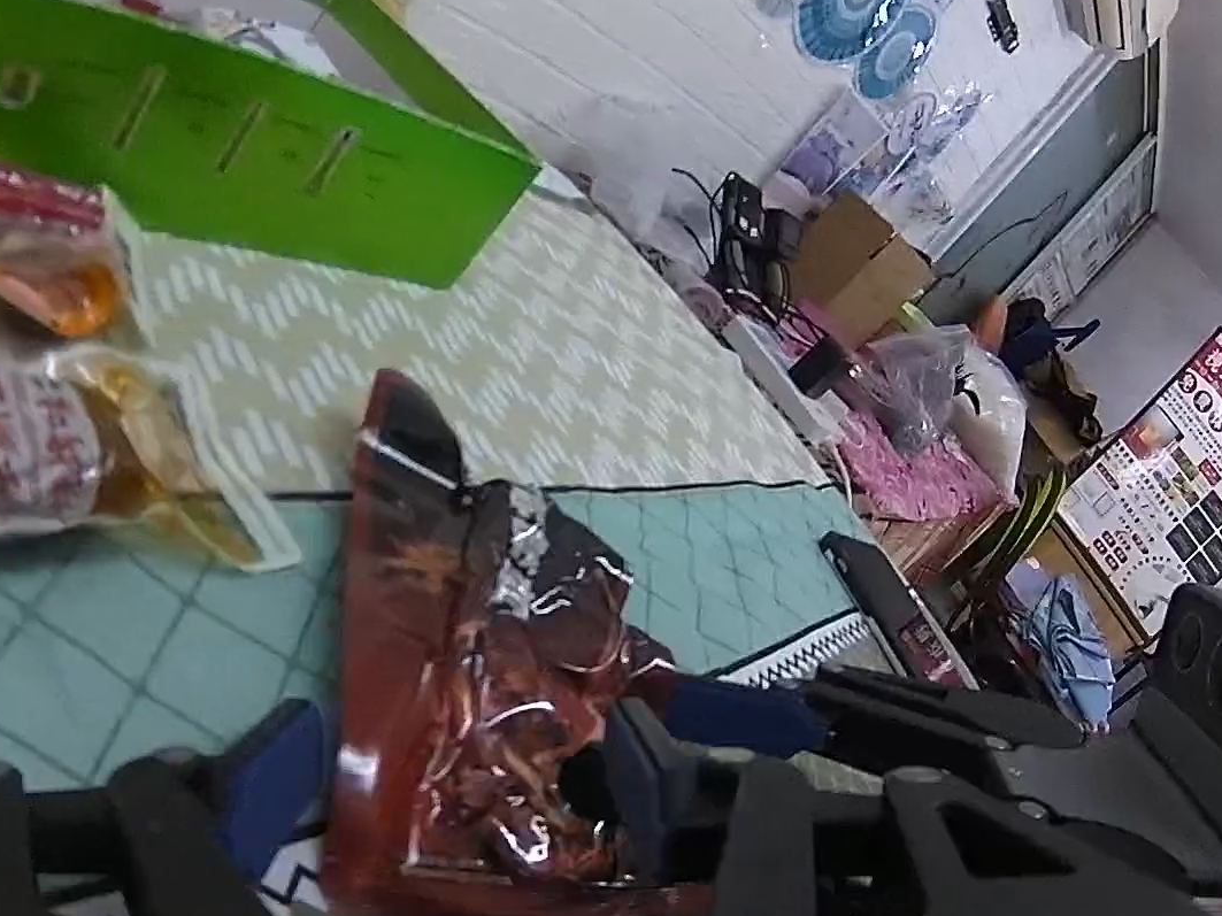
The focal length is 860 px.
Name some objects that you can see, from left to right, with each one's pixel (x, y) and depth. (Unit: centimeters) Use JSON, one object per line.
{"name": "clear plastic snack package", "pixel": [291, 45], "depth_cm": 29.6}
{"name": "cardboard box", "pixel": [851, 262], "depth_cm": 151.7}

